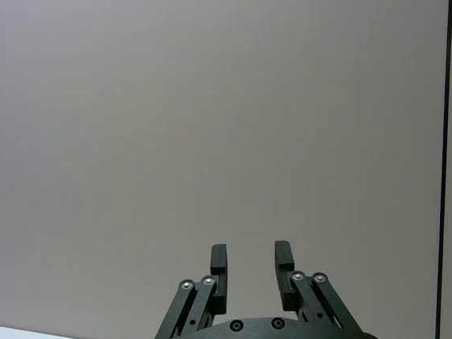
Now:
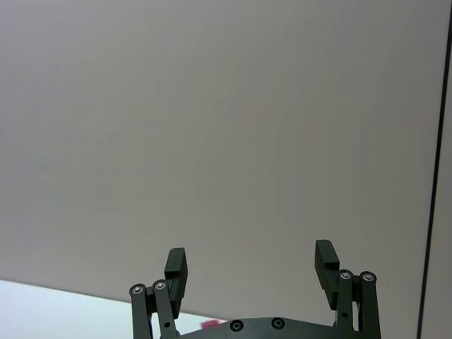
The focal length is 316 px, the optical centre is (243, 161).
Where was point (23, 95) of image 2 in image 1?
[32, 127]
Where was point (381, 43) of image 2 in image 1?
[384, 84]
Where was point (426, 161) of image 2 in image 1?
[432, 194]
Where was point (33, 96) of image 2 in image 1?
[41, 128]
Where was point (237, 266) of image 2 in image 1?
[243, 305]
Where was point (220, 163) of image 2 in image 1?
[228, 197]
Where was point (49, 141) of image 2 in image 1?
[53, 174]
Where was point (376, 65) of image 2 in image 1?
[380, 104]
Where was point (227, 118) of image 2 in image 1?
[237, 152]
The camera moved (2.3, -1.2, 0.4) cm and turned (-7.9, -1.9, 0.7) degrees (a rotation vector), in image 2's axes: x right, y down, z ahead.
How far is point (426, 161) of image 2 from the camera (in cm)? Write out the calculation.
Same point in image 1: (432, 194)
Lens distortion: small
Corrected for the turn = (432, 194) rotated by (7.9, 1.9, -0.7) degrees = (446, 148)
Parallax in x = 446 - 426 = 20 px
Pixels from centre = 446 - 243 = 203 px
Depth = (focal length * move right - pixels from centre * move ahead) / parallax = (316 * 2.3 - 203 * 0.4) / 20 = (726.8 - 81.2) / 20 = 645.6 / 20 = 32.3 cm
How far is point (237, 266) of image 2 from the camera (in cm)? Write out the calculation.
Same point in image 1: (243, 305)
Lens distortion: small
Corrected for the turn = (243, 305) rotated by (7.9, 1.9, -0.7) degrees = (255, 255)
Parallax in x = 255 - 237 = 18 px
Pixels from centre = 255 - 243 = 12 px
Depth = (focal length * move right - pixels from centre * move ahead) / parallax = (316 * 2.3 - 12 * 0.4) / 18 = (726.8 - 4.8) / 18 = 722 / 18 = 40.1 cm
